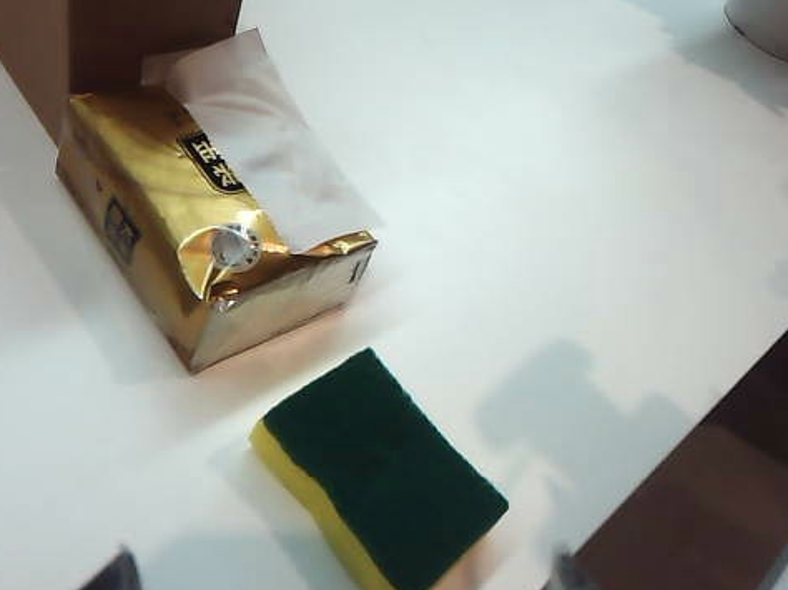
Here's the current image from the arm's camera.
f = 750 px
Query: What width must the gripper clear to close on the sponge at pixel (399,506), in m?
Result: 0.068 meters
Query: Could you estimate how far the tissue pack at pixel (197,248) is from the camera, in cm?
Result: 33.5 centimeters
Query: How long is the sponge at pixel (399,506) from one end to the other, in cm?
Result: 10.0 centimeters
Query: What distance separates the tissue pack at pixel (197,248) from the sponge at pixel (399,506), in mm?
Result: 144 millimeters
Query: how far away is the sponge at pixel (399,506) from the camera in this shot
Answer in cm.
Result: 32.8 centimeters
